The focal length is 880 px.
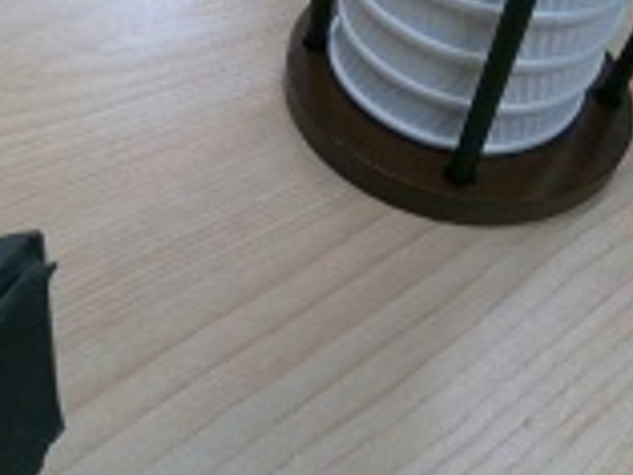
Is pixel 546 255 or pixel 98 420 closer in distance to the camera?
pixel 98 420

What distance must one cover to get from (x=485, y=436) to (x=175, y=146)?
11.6 cm

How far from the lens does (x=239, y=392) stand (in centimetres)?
20.2

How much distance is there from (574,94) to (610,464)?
0.331 ft

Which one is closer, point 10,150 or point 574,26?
point 574,26

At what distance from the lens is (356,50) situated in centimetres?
24.3

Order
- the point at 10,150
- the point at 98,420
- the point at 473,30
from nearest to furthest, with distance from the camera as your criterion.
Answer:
the point at 98,420 < the point at 473,30 < the point at 10,150

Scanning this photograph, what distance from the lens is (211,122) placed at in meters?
0.257

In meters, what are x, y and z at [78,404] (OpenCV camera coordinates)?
(-0.054, 0.038, 0.194)

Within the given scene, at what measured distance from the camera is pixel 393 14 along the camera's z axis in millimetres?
227

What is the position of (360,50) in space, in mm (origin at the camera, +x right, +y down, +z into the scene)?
(12, -52, 242)

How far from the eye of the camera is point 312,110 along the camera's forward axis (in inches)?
9.93

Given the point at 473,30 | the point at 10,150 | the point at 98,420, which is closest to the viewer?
the point at 98,420

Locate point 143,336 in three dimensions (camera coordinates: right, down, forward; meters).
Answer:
(-0.042, 0.024, 0.208)

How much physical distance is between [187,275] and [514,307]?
8.5cm

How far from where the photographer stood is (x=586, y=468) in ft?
0.667

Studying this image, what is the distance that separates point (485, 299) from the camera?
23.0 cm

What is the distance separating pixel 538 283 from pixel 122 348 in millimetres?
110

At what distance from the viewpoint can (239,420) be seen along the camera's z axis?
0.198 meters

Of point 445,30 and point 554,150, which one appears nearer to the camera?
point 445,30

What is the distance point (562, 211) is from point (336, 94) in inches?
2.86

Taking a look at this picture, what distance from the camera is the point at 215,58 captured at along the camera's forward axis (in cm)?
27.6

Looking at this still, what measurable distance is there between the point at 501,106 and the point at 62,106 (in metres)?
0.124
